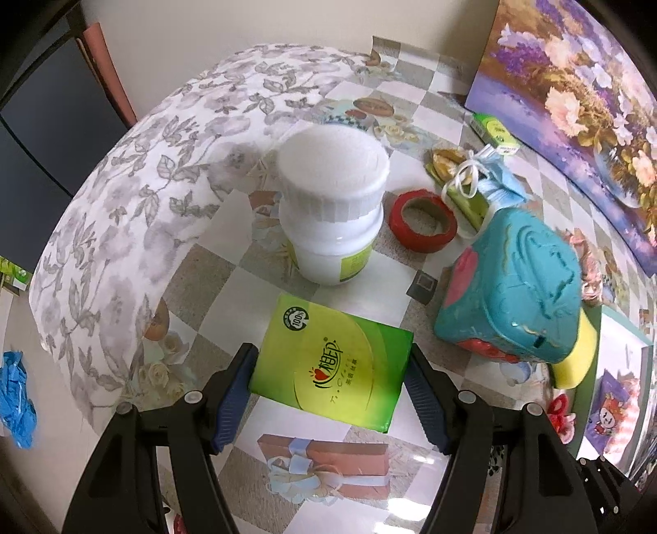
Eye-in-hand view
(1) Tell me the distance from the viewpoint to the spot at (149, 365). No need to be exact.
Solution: around 16 cm
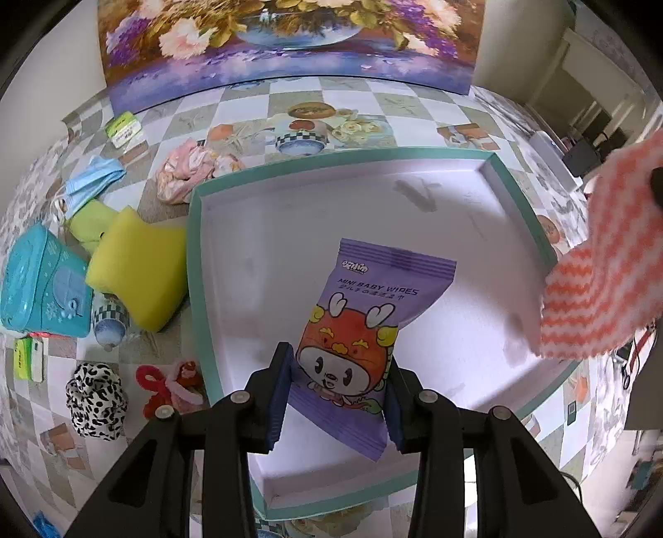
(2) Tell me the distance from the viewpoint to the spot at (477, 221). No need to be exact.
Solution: around 20 cm
